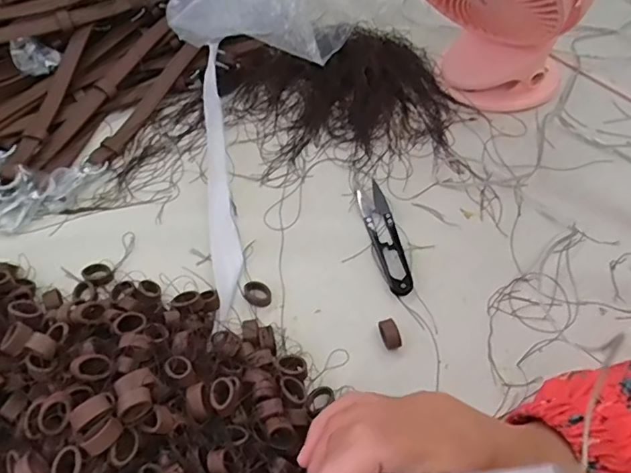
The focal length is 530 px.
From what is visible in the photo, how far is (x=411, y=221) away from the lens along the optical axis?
415 millimetres

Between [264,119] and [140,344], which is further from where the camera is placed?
[264,119]

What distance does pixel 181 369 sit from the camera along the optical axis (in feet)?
1.03

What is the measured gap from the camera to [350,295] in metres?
0.39

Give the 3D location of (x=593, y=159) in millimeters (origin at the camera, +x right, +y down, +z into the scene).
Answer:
(235, -65, 445)

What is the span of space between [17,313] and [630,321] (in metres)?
0.42

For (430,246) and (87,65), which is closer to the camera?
(430,246)

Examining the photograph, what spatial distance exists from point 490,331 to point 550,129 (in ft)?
0.65

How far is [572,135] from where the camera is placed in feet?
1.51

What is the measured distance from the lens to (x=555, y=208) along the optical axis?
0.42 meters

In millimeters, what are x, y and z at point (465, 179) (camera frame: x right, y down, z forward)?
(125, -47, 441)

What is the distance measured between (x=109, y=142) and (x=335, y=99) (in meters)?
0.20

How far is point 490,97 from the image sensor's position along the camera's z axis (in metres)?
0.47

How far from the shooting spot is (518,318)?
0.38 meters

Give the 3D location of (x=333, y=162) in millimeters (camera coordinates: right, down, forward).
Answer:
(16, -64, 452)

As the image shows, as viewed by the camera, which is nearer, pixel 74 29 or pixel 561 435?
pixel 561 435

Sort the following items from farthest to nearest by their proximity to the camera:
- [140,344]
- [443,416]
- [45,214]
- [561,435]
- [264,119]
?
[264,119]
[45,214]
[140,344]
[561,435]
[443,416]

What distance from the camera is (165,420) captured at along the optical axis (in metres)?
0.29

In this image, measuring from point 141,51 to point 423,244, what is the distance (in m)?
0.31

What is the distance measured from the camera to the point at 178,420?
0.29 metres

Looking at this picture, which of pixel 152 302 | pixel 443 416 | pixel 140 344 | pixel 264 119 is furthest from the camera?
pixel 264 119

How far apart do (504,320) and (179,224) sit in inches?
10.00

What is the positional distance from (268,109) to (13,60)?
0.744 ft
